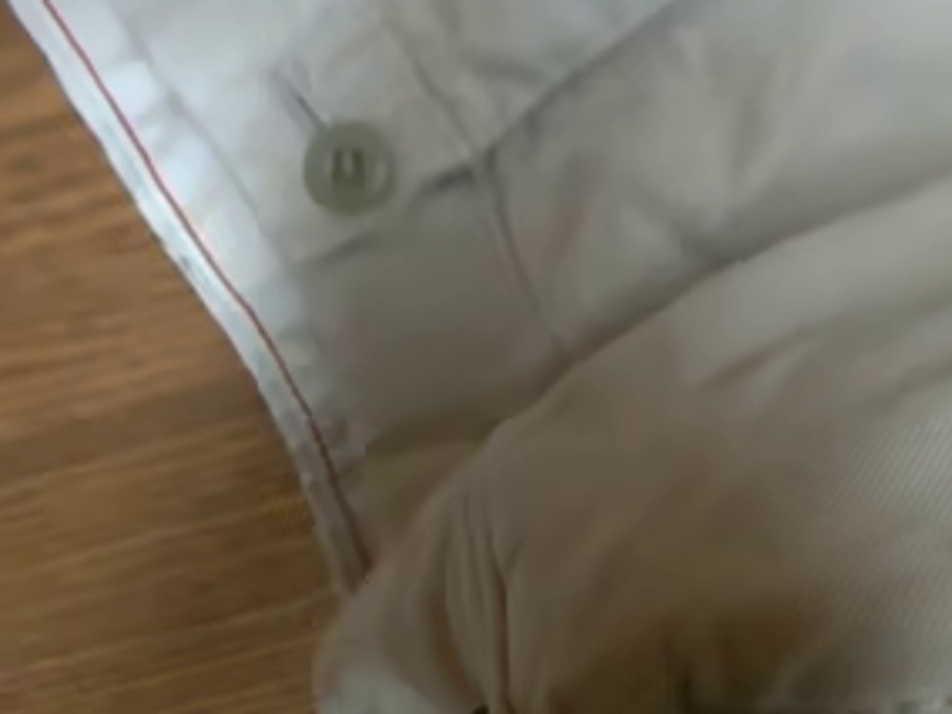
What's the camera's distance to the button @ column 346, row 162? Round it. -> approximately 22 cm
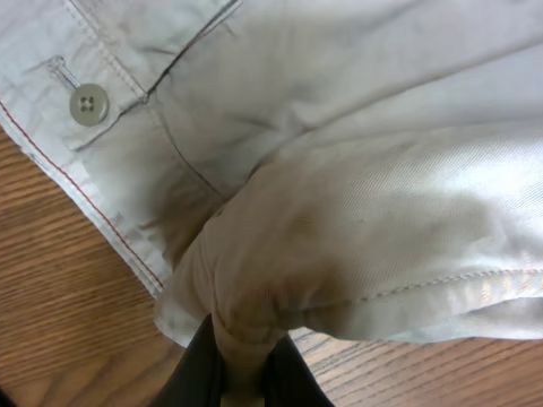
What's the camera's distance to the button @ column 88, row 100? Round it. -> approximately 16 cm
